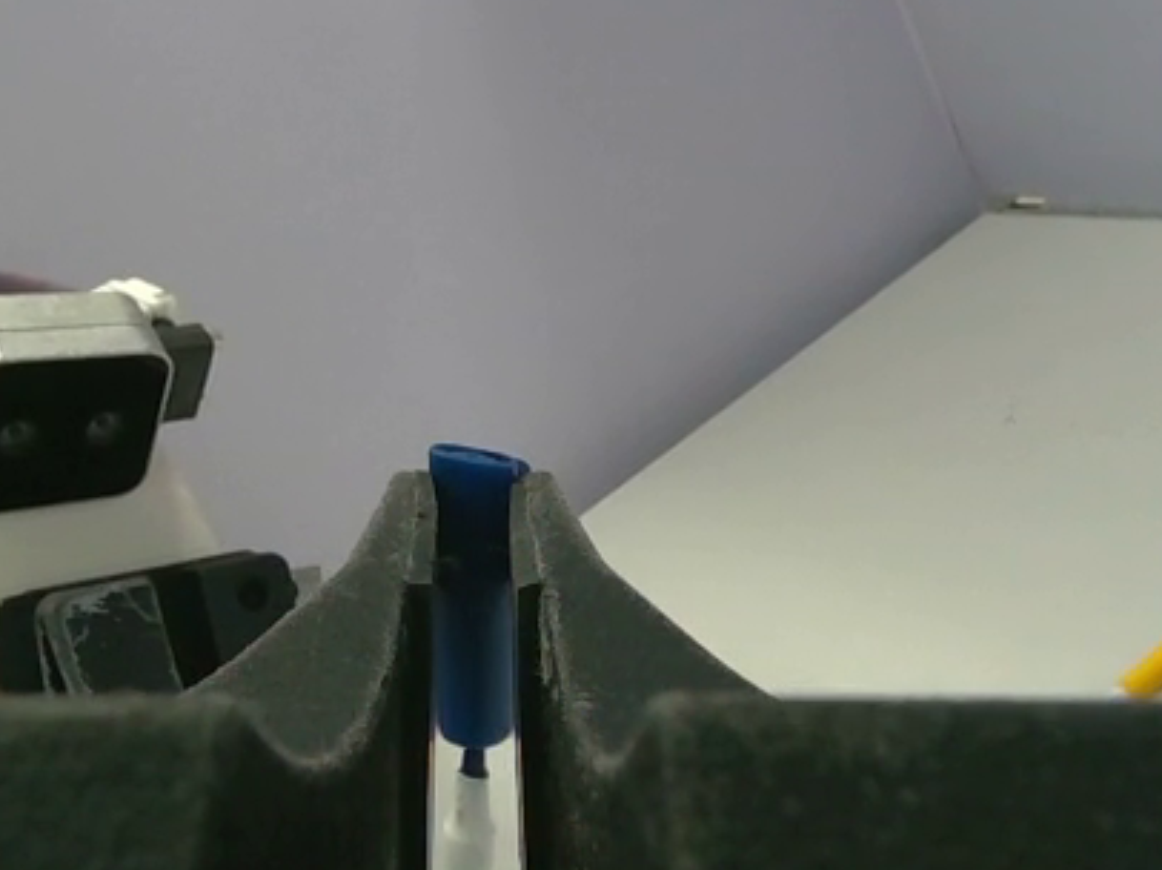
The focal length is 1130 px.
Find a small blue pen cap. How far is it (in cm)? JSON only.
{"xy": [476, 639], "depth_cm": 13.8}
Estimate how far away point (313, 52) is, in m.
0.751
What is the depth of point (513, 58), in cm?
79.7
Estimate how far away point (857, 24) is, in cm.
88.2
